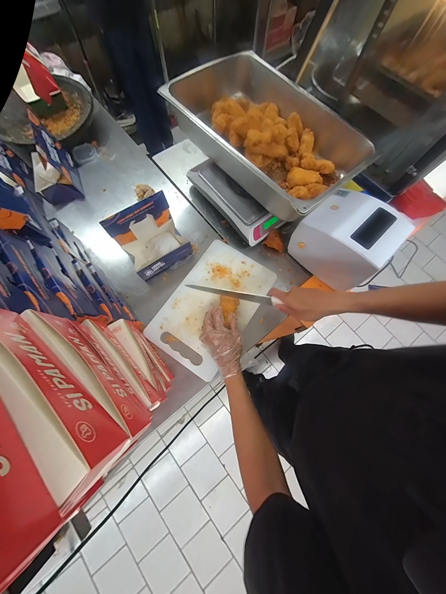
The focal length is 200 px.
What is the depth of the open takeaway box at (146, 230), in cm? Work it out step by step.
Edges: (132, 204), (167, 269)
Physical size ≈ 20.6 cm
Size in pixels = √((167 − 132)² + (269 − 204)²) = 74 px
Depth = focal length × physical size / size in pixels = 200 × 20.6 / 74 = 55.7 cm
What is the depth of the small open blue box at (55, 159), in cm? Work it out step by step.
Edges: (31, 110), (55, 206)
Physical size ≈ 31.1 cm
Size in pixels = √((55 − 31)² + (206 − 110)²) = 99 px
Depth = focal length × physical size / size in pixels = 200 × 31.1 / 99 = 62.8 cm
